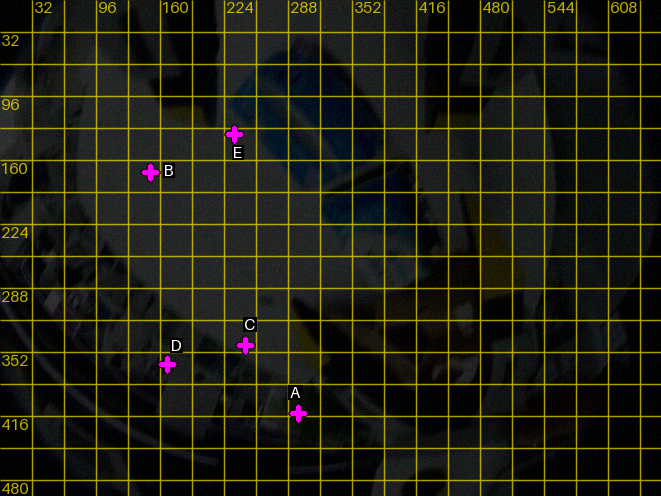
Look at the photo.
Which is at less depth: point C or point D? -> Point C.
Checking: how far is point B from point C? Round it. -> 28 in.
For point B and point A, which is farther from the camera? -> Point A.
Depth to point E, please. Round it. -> 9 in.
